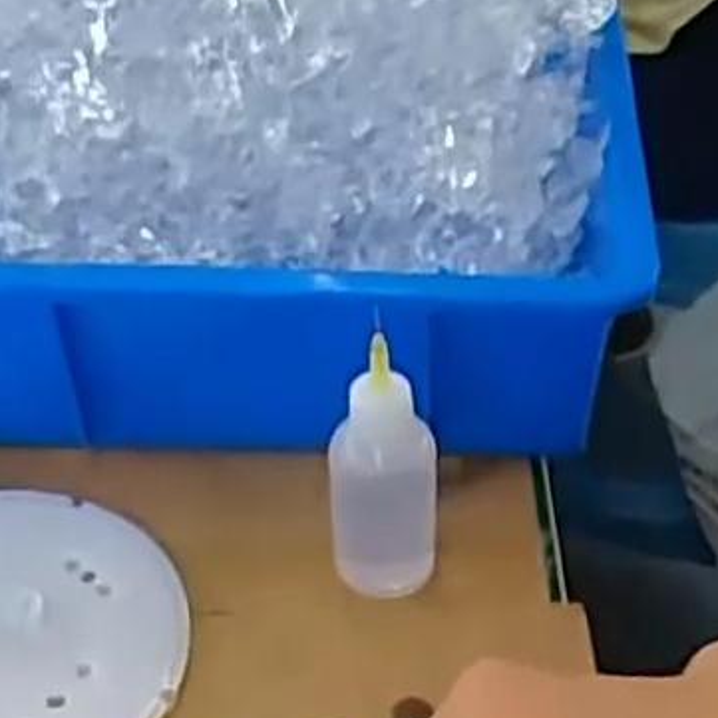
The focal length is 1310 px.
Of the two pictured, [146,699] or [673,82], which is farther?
[673,82]

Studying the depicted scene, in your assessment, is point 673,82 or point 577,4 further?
point 673,82

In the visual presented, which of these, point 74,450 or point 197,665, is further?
point 74,450

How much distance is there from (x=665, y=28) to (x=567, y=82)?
0.586 metres

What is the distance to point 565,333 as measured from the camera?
0.451 metres

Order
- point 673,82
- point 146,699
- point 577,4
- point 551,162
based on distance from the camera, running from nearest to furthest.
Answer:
1. point 146,699
2. point 551,162
3. point 577,4
4. point 673,82

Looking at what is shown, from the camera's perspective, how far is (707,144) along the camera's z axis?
106.2cm

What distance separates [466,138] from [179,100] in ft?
0.382

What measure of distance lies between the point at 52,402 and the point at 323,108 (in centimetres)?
14.7

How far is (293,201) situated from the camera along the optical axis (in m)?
0.511

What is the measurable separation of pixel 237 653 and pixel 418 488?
8.3 cm

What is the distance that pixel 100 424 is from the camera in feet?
1.650

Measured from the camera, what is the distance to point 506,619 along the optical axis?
0.448 m

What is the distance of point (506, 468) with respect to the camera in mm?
506

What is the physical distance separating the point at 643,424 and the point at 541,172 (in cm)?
72.2

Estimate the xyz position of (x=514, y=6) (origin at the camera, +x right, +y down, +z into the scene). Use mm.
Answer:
(60, -133, 519)

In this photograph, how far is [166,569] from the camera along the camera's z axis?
0.465 meters

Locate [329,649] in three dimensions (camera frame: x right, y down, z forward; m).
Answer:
(-0.010, 0.099, 0.439)

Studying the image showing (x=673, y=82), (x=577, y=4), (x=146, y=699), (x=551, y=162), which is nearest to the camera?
(x=146, y=699)

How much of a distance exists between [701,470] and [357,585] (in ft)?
2.119

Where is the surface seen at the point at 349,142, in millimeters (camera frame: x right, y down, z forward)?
(-3, -79, 497)

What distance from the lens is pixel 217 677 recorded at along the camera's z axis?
17.04 inches

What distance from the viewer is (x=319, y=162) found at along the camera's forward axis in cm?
50.1
